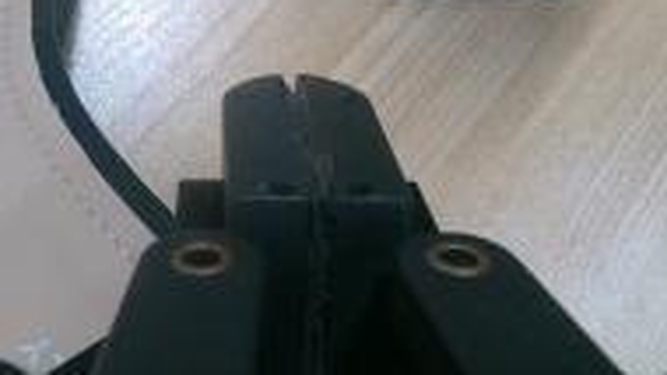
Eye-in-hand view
### I'm trying to tell which is farther from the camera, the point at (x=377, y=219) or the point at (x=493, y=148).
(1) the point at (x=377, y=219)
(2) the point at (x=493, y=148)
2

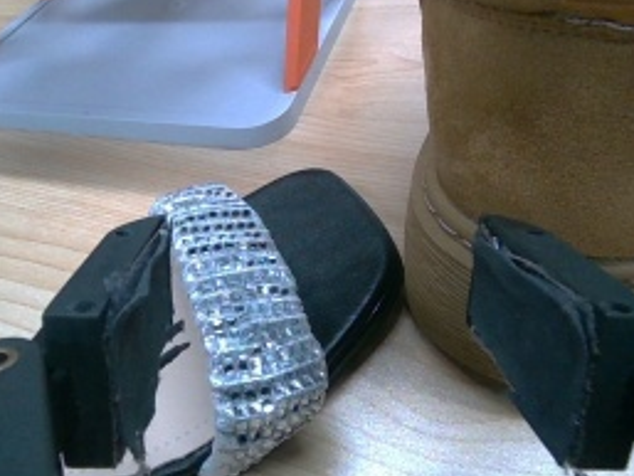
### I'm trying to tell which is farther from the camera, the point at (x=282, y=316) or the point at (x=573, y=40).
(1) the point at (x=282, y=316)
(2) the point at (x=573, y=40)
1

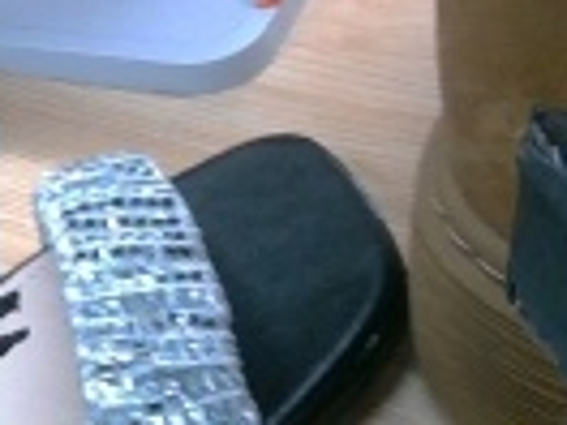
### I'm trying to tell which is farther from the camera, the point at (x=32, y=255) or the point at (x=53, y=208).
(1) the point at (x=53, y=208)
(2) the point at (x=32, y=255)
2

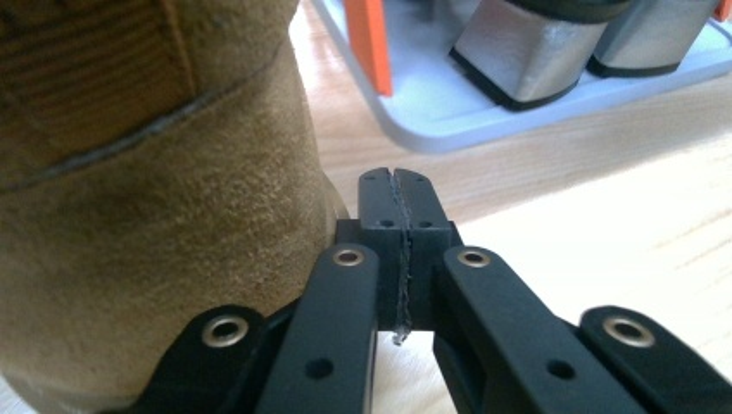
### I'm trying to tell which is farther from the camera, the point at (x=199, y=328) or the point at (x=694, y=288).
(1) the point at (x=199, y=328)
(2) the point at (x=694, y=288)
2

